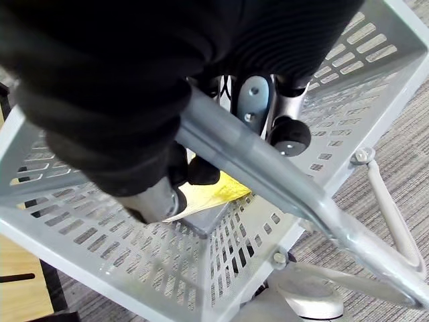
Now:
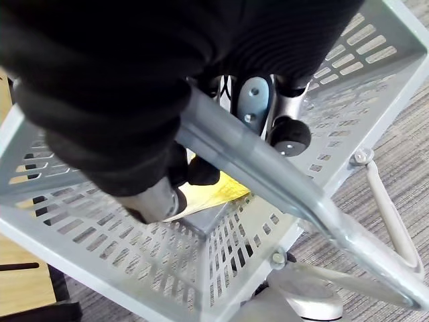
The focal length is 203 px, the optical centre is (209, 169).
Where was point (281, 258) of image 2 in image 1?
[282, 258]
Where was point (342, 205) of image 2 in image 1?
[339, 202]
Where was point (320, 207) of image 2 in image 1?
[321, 207]
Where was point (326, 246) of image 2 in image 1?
[324, 243]
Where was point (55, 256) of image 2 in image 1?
moved
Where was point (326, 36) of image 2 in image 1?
on the gripper
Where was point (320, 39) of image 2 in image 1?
on the gripper
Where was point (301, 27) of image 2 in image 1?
on the gripper
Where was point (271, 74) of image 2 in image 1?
on the gripper
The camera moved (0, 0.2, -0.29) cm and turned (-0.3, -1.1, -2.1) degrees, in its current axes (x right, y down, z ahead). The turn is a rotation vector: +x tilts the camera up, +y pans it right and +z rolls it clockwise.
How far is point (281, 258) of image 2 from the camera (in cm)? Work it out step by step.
In image 1: (282, 258)
Lens distortion: small
With the camera's turn undone = (282, 258) rotated by (0.3, 1.1, 2.1) degrees = (283, 260)
Parallax in x = 283 - 281 = 2 px, too small to triangulate
Depth by eye: about 19.7 cm
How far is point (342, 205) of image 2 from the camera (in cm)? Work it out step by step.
In image 1: (339, 202)
Lens distortion: small
With the camera's turn undone = (339, 202) rotated by (0.3, 1.1, 2.1) degrees = (343, 206)
Parallax in x = 343 - 342 = 1 px, too small to triangulate
Depth by eye: about 59.6 cm
